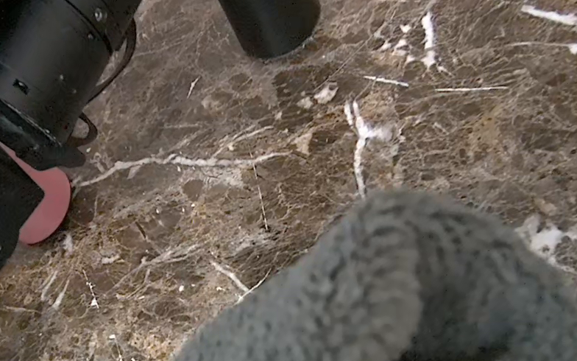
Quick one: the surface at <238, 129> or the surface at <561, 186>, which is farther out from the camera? The surface at <238, 129>.
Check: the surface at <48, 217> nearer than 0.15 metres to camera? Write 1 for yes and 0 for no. 0
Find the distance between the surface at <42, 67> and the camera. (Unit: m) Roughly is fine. 0.19 metres.
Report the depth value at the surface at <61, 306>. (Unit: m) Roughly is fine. 0.35 metres.
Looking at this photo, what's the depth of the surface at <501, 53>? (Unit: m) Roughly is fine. 0.33 metres.
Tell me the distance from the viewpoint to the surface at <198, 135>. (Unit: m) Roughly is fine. 0.38 metres.
